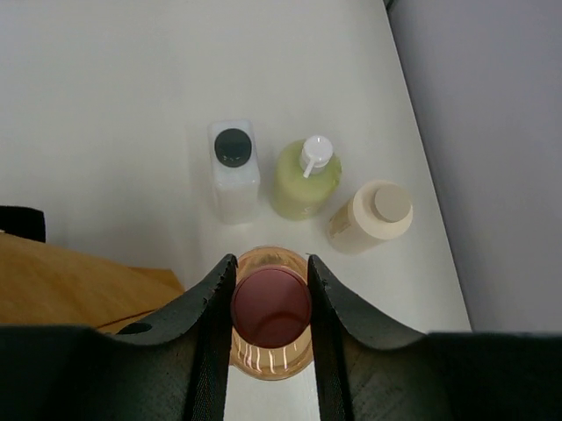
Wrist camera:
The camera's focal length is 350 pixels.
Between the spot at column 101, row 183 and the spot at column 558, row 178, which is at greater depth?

The spot at column 101, row 183

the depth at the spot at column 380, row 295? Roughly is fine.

0.48 m

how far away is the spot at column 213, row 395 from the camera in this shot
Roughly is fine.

0.09 m

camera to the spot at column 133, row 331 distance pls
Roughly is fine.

0.07 m

